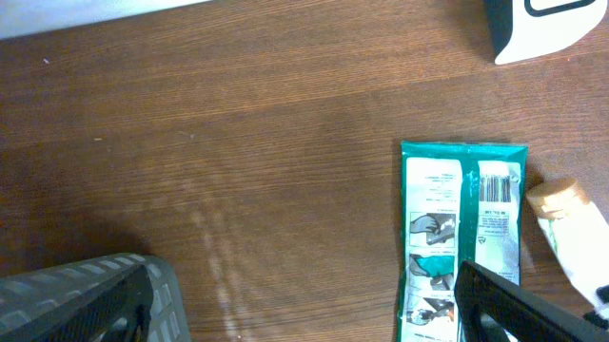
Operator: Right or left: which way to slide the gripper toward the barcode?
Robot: right
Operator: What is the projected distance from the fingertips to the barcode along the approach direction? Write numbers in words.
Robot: twenty-three centimetres
